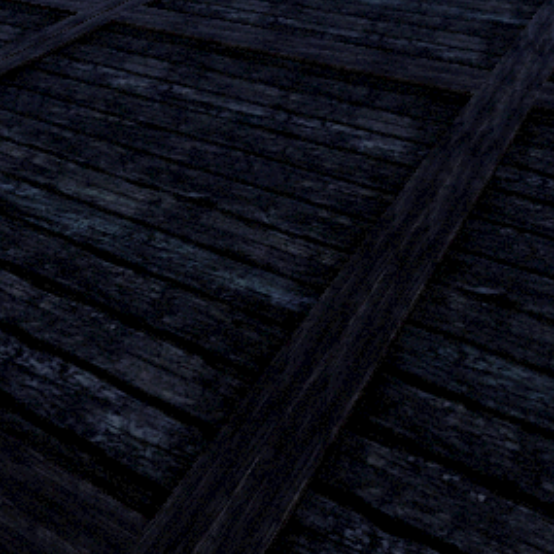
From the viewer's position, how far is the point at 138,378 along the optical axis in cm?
209

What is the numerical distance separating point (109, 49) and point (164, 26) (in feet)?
1.42

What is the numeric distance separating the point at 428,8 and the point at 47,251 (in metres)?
3.24

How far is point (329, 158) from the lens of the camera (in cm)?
298

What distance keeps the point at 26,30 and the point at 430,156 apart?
3.20 meters

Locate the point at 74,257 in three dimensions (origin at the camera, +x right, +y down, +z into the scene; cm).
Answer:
(-81, -9, 257)

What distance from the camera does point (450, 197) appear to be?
263 cm

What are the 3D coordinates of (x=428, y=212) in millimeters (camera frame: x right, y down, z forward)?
(640, -277, 2563)

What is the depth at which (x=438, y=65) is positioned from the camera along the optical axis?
3579 millimetres

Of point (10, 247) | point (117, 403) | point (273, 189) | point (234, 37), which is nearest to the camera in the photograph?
point (117, 403)

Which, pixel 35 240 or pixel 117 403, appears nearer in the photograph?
pixel 117 403

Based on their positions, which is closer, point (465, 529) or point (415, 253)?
point (465, 529)

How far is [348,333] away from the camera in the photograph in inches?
83.4

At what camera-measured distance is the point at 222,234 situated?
2.61 meters

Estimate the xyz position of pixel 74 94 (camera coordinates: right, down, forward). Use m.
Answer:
(-1.17, -1.08, 3.66)

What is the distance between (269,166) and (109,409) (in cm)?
143

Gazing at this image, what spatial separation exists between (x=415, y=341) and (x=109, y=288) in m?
1.16

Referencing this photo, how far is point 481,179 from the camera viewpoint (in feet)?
8.89

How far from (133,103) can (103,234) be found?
1173 mm

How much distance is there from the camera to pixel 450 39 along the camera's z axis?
154 inches

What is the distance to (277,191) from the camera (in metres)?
2.83

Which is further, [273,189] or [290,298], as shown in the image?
[273,189]

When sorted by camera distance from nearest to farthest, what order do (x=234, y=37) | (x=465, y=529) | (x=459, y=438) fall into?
(x=465, y=529) < (x=459, y=438) < (x=234, y=37)
